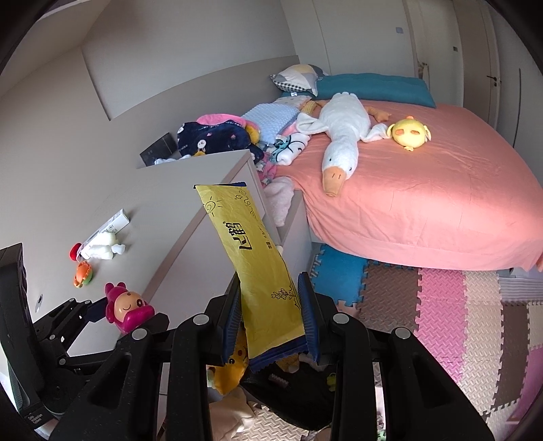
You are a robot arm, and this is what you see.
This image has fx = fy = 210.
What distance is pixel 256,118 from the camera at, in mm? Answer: 934 mm.
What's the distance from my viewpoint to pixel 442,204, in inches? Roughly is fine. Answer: 23 in.
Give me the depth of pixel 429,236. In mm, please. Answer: 678 mm.
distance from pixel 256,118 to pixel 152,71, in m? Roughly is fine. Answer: 0.56 m.
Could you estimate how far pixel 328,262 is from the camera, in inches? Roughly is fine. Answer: 41 in.
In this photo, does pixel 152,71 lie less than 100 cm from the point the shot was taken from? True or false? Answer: True.
